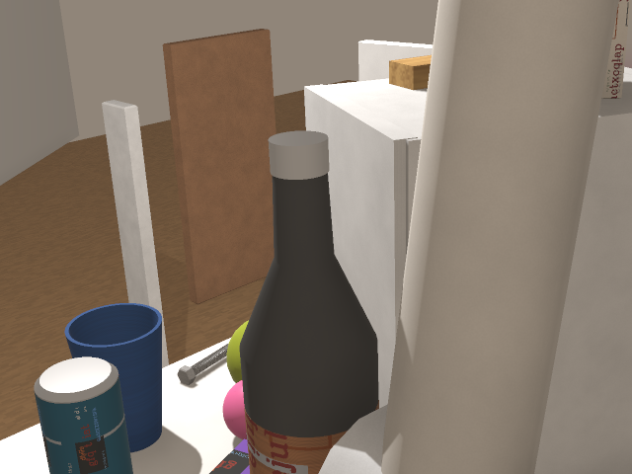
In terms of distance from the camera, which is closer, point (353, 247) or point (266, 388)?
point (266, 388)

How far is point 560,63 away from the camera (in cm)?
30.6

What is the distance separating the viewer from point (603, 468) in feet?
2.010

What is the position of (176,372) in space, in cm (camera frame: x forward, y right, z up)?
(80.1, -13.4, -13.0)

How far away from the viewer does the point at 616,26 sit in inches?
21.06

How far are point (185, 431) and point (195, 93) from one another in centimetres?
225.1

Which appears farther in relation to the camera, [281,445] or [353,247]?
[353,247]

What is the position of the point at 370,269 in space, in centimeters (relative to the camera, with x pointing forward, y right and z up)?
(54.7, 3.6, -2.1)

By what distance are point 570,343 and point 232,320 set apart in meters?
2.438

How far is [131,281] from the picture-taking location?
83.06 inches

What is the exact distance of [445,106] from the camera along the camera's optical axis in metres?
0.324

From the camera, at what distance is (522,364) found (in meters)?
0.338

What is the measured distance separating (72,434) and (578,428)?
1.133 feet

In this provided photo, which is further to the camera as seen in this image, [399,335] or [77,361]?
[77,361]

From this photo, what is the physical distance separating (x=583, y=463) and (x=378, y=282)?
216 mm

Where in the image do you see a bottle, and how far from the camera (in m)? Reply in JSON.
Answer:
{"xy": [304, 325], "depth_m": 0.425}

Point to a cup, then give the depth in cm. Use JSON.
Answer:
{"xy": [127, 359], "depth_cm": 64.5}

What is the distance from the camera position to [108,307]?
701mm

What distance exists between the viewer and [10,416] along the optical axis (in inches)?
95.82

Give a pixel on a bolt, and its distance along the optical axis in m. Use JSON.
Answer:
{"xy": [199, 366], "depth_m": 0.788}
